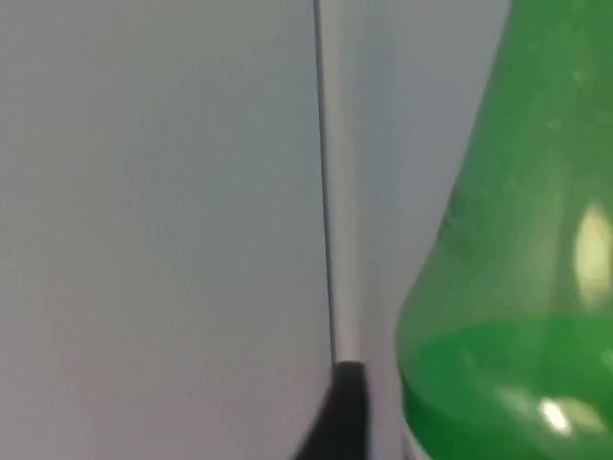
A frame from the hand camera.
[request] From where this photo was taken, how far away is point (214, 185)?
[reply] ~0.217 m
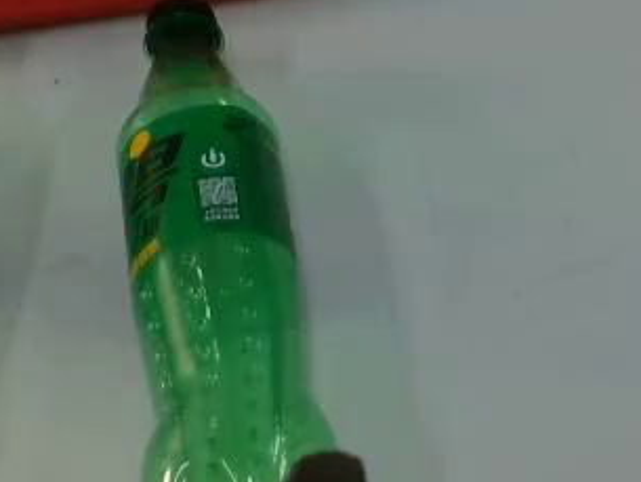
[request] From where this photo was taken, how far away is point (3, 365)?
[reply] ~0.479 m
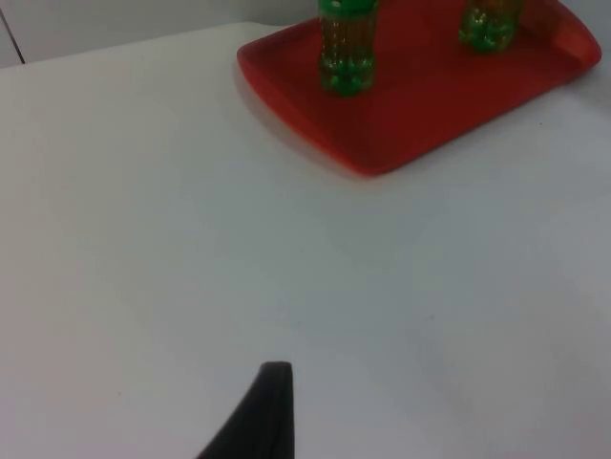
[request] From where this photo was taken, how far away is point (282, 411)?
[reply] ~0.094 m
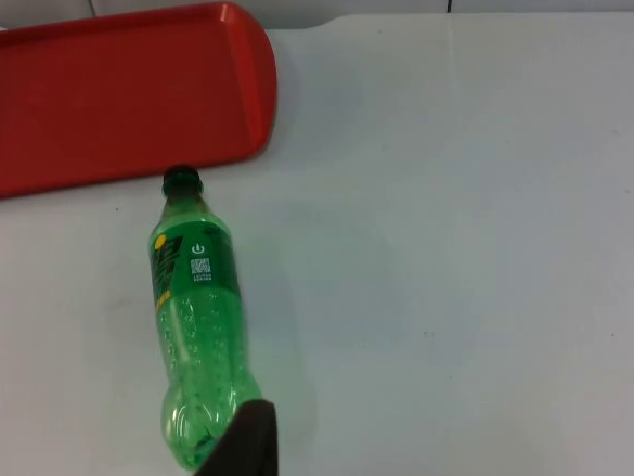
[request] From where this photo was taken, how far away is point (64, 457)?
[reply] ~0.411 m
